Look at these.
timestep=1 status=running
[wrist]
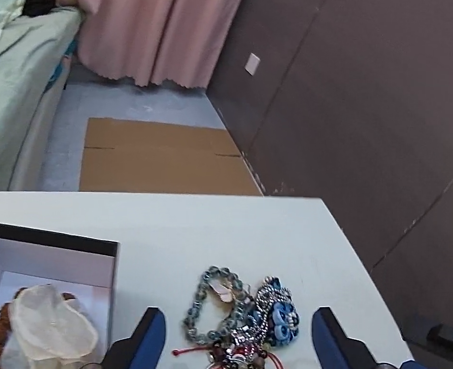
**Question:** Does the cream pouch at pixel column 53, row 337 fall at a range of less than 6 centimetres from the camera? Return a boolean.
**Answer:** false

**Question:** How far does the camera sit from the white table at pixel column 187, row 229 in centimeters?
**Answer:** 28.7

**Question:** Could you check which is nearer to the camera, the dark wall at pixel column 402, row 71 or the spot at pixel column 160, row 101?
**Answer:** dark wall at pixel column 402, row 71

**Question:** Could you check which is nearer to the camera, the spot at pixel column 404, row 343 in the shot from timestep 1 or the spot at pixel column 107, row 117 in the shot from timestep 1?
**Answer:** spot at pixel column 404, row 343 in the shot from timestep 1

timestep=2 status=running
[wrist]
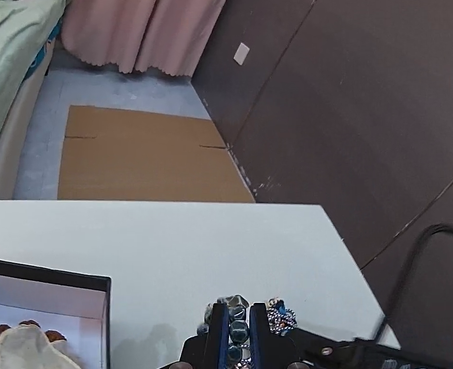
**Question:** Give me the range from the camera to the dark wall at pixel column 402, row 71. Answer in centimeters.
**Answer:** 59.7

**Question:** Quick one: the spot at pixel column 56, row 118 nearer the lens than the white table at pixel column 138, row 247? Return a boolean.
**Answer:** false

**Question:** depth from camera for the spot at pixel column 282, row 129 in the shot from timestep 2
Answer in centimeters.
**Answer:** 97.6

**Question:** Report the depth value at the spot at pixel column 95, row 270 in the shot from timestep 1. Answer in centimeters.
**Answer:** 18.9

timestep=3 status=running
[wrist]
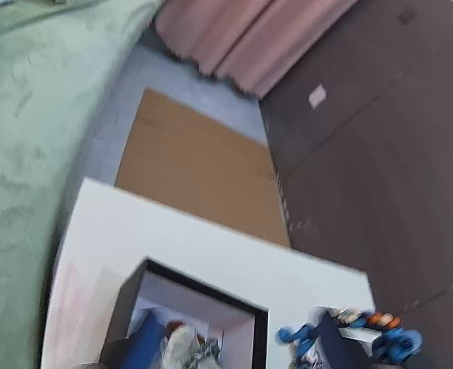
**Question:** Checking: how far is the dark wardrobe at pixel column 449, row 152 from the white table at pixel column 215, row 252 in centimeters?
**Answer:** 77.4

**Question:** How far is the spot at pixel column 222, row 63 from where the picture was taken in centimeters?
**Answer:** 148.5

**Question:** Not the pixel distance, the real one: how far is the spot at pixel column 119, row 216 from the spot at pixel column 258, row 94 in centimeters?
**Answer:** 155.8

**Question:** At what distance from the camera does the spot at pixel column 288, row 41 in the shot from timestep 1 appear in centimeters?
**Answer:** 105.0

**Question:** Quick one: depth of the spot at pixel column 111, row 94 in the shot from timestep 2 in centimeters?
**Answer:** 127.5

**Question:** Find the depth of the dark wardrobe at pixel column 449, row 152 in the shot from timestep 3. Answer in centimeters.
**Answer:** 67.0

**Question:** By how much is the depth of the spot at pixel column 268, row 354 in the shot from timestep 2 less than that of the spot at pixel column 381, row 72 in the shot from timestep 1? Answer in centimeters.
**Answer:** 59.8

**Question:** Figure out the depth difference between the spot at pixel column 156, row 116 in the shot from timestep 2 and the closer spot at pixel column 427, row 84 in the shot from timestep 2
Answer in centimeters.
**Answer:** 71.6

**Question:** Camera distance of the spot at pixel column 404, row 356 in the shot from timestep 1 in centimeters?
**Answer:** 23.5

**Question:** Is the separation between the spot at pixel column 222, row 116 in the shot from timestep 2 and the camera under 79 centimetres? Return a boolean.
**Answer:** false

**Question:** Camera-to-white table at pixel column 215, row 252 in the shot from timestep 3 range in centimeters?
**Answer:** 28.9

